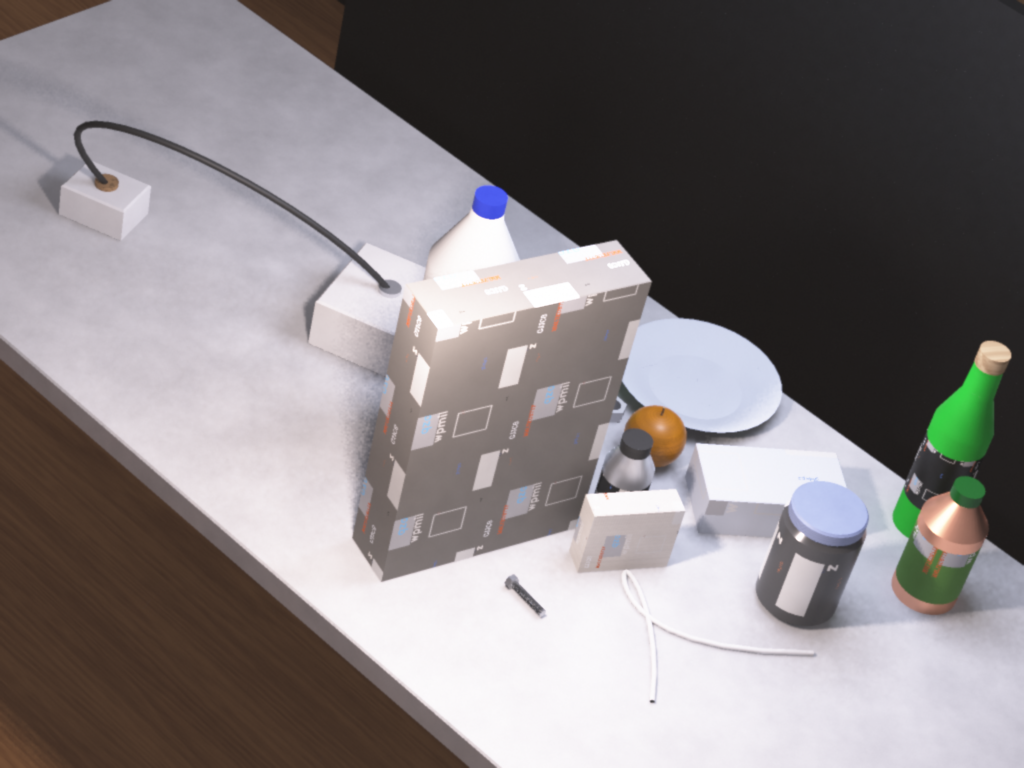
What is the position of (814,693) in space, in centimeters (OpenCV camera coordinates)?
(27.8, 28.4, 212.3)

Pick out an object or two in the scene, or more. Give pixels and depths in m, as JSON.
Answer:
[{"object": "bolt", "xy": [524, 594], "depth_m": 2.134}]

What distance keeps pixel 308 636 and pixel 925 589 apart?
927mm

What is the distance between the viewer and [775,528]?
7.416 feet

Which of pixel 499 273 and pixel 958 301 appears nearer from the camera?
pixel 499 273

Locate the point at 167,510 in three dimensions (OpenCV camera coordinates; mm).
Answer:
(-444, 163, 2979)

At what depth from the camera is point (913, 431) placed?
2.742 meters

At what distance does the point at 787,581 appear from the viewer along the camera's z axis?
7.053ft

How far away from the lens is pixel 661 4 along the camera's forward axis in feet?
9.012

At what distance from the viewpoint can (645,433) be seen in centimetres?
218.0

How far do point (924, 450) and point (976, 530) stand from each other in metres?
0.116

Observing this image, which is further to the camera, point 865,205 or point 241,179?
point 865,205

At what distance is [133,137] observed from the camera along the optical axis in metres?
2.555

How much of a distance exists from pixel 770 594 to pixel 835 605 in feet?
0.208

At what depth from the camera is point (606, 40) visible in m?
2.830

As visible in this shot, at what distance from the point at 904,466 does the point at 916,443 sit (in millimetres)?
40

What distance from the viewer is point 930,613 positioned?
7.315ft

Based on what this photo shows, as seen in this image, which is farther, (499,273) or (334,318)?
(334,318)
